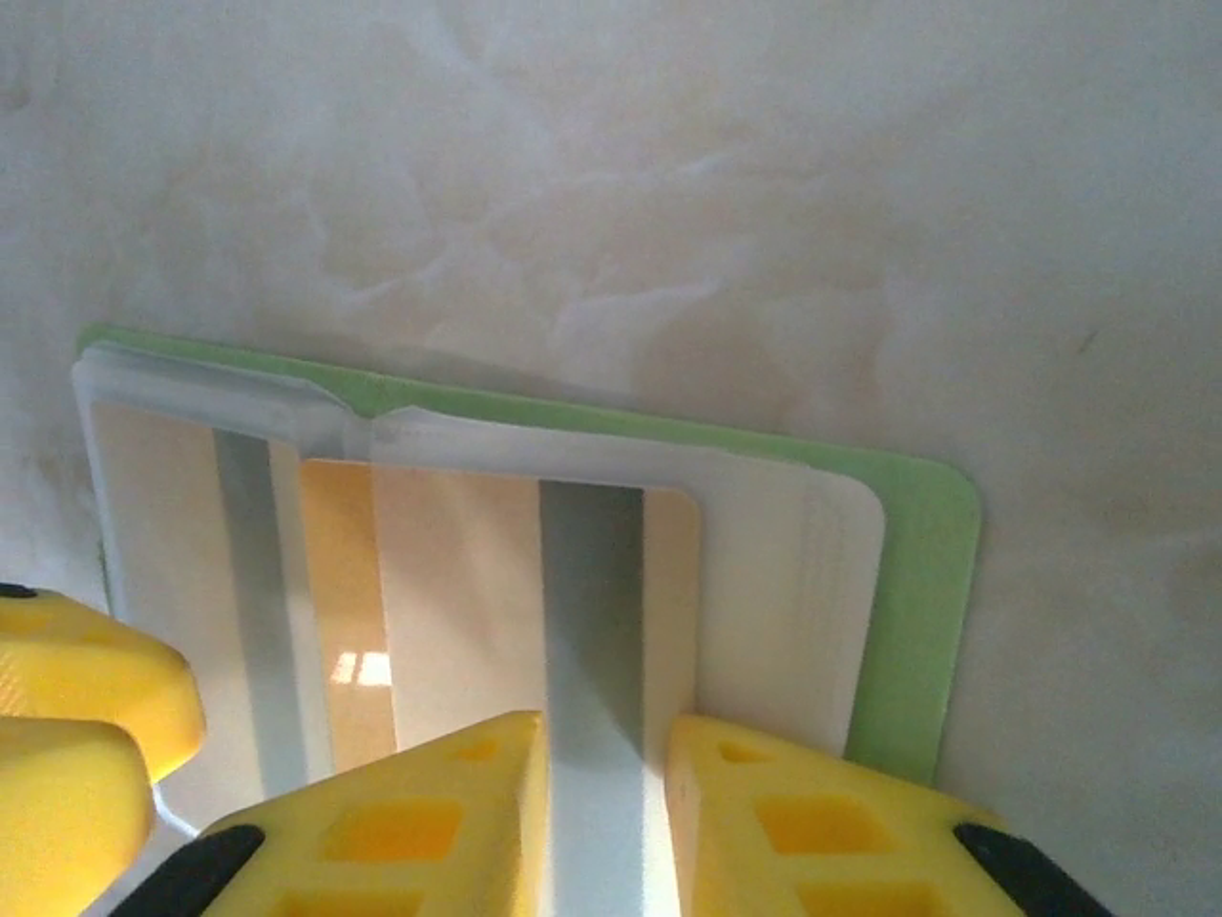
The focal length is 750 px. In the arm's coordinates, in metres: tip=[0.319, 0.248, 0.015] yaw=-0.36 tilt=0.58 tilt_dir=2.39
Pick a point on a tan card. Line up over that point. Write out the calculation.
Tan card: pixel (478, 593)
Where the gripper would land: (624, 742)
Offset right in the image ~ -0.020 m
Offset up in the image ~ 0.017 m
Image right, in the arm's axes = (cos(yaw), sin(yaw)) = (cos(-0.36), sin(-0.36)) = (0.936, -0.352)
Image up, in the arm's axes = (-sin(yaw), cos(yaw)) = (0.352, 0.936)
Move = offset right * image right + offset up * image up = -0.020 * (0.936, -0.352) + 0.017 * (0.352, 0.936) = (-0.013, 0.023) m
Goal = tip + move = (0.319, 0.248) + (-0.013, 0.023) = (0.306, 0.271) m
Length of the move = sqrt((-0.013)**2 + 0.023**2) = 0.026 m
Lined up to begin with (within 0.02 m)? 0.026 >= 0.02, so no
